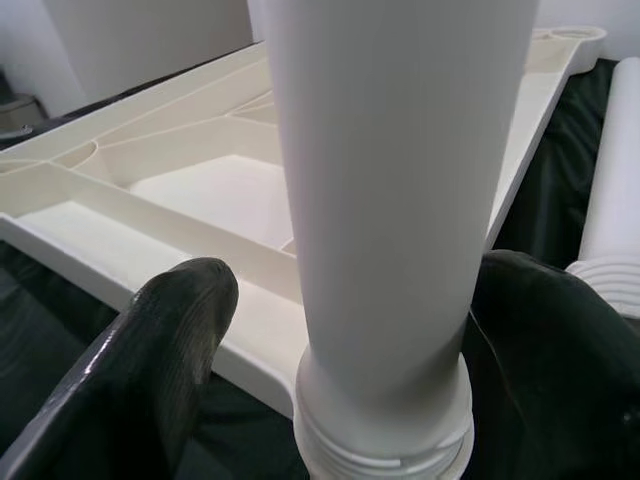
Estimate the camera's range to point (177, 373). Measure in mm. Number only.
61
How far back from the lens is the leg near (389, 201)? Measure in mm. Number only.
56
Which one's further back, point (13, 160) or point (403, 269)?
point (13, 160)
